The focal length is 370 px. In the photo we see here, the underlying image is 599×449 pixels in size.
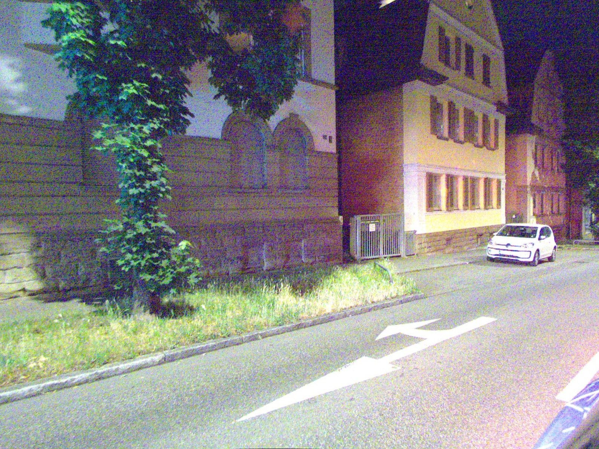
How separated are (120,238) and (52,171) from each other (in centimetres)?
278

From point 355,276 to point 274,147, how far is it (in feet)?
13.2

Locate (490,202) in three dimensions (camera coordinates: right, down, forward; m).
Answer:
(9.62, -1.05, 19.33)

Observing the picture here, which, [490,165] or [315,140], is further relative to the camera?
[490,165]

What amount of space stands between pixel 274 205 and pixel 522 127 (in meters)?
20.7

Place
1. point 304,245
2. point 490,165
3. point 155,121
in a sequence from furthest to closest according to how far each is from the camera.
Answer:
point 490,165, point 304,245, point 155,121

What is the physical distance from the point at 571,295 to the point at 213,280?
7483 mm

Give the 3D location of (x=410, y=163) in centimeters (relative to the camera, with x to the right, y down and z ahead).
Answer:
(439, -235, 1506)

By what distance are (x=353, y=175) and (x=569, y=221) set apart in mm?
22681

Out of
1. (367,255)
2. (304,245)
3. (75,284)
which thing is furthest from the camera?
(367,255)

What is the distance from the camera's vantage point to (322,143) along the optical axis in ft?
36.3

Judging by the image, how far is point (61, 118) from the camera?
6444 millimetres

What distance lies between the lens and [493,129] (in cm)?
2013

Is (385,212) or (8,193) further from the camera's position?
(385,212)

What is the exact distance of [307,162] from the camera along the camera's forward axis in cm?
1074

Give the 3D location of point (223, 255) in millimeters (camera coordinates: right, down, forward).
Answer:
(-1803, 711, 8690)

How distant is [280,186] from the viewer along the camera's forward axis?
10.00 metres

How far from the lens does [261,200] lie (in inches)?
375

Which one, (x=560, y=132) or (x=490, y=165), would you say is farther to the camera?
(x=560, y=132)

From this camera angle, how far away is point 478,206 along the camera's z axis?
744 inches

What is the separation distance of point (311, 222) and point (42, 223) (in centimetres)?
655

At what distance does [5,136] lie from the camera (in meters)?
5.84

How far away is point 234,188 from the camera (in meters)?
8.91
